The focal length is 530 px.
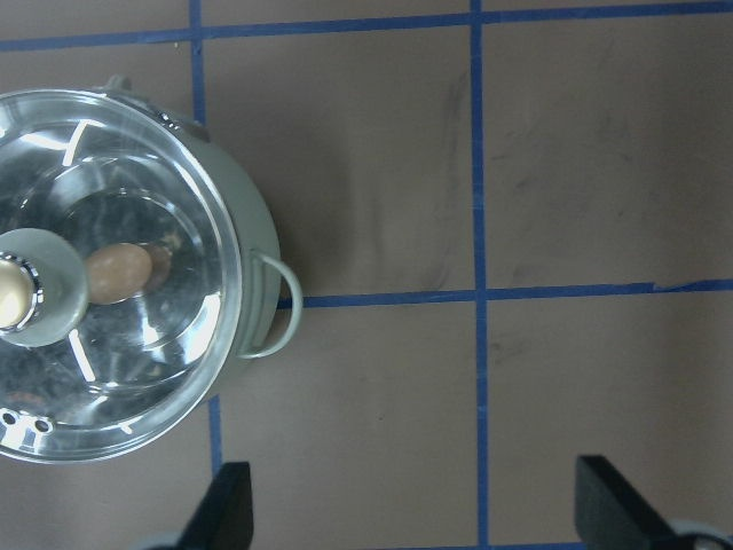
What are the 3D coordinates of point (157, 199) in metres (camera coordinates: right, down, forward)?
(-0.173, -0.057, 0.424)

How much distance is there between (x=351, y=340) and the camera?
0.475 meters

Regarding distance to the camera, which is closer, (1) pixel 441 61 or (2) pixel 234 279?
(2) pixel 234 279

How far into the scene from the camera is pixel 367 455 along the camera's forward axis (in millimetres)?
483

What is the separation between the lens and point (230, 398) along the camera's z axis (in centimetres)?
48.1

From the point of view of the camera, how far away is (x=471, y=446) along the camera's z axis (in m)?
0.481

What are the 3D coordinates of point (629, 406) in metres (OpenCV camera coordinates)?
(0.230, 0.121, 0.476)

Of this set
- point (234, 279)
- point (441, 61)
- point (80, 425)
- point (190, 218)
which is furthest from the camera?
point (441, 61)

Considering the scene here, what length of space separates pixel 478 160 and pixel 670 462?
325 millimetres

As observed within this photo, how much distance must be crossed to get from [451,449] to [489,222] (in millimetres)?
208

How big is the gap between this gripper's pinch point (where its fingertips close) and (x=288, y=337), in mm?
203

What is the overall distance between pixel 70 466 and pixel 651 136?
23.68 inches

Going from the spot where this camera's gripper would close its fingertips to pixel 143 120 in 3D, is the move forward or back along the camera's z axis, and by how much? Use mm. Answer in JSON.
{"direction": "forward", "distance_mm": 175}

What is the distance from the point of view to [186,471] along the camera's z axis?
48.7cm

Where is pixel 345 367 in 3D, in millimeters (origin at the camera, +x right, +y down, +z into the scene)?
(-25, 86, 477)

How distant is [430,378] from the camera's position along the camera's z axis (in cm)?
47.7

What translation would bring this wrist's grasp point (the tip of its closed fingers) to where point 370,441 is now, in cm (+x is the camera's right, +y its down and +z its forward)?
(-1.4, 9.5, 32.3)

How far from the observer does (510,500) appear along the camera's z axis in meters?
0.485

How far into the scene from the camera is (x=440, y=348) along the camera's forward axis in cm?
47.5

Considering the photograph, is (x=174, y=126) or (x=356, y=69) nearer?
(x=174, y=126)

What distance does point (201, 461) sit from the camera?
0.486m

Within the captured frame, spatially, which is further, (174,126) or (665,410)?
(665,410)

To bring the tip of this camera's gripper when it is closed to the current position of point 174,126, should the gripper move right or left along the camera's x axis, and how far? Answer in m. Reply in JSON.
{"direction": "left", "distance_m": 0.143}

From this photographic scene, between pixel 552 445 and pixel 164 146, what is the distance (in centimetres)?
40.5

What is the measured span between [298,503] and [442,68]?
1.348 feet

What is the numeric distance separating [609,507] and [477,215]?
358mm

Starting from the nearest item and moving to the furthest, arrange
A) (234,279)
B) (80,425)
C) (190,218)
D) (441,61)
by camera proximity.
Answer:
(234,279) → (80,425) → (190,218) → (441,61)
